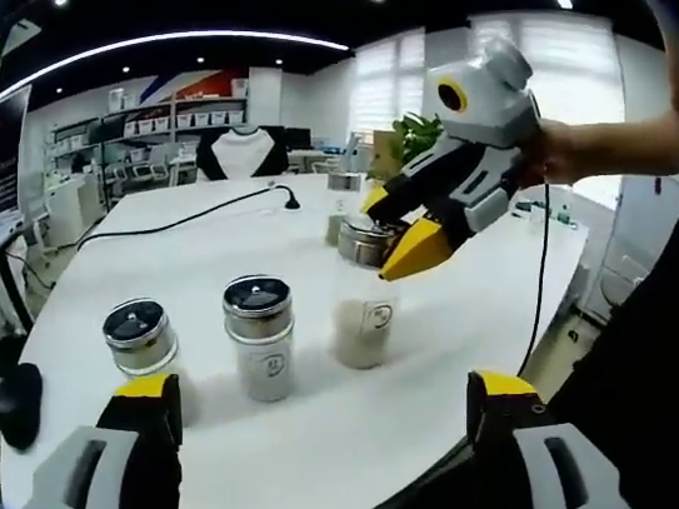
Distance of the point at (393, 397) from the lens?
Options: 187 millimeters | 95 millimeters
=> 187 millimeters
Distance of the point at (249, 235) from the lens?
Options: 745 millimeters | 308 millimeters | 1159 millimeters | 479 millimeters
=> 479 millimeters
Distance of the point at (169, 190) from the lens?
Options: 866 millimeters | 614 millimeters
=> 866 millimeters
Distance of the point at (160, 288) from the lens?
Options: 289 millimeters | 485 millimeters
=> 289 millimeters
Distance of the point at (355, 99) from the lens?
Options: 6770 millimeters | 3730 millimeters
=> 3730 millimeters
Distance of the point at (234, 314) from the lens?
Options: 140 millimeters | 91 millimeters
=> 140 millimeters
